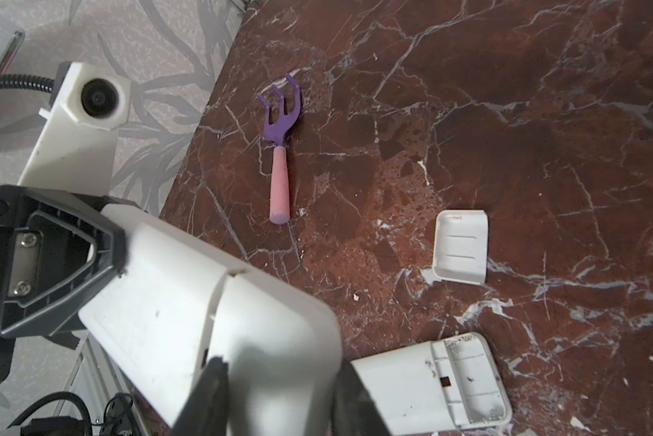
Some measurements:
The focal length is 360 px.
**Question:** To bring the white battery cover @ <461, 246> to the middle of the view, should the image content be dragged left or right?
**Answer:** left

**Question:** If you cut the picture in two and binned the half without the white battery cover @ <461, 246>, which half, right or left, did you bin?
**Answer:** left

